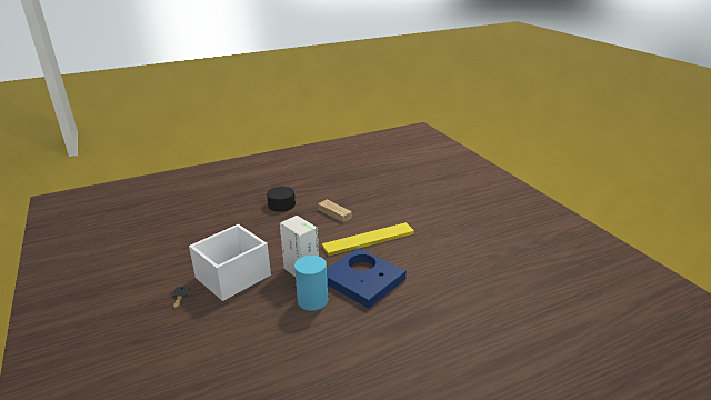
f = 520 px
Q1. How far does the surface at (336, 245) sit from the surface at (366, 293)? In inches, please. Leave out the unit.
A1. 5.6

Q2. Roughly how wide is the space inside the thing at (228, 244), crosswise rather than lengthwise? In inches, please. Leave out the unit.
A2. 2.7

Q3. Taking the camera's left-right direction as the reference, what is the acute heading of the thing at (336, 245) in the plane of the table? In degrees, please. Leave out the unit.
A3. 24

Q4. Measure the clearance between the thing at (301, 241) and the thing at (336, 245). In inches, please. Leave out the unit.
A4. 1.5

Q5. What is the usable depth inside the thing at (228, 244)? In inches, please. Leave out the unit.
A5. 2.1

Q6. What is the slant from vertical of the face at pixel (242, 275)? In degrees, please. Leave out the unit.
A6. 0

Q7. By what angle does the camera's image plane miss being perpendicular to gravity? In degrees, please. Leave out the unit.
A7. 61

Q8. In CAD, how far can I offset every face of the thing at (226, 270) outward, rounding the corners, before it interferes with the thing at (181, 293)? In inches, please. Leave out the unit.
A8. 0.8

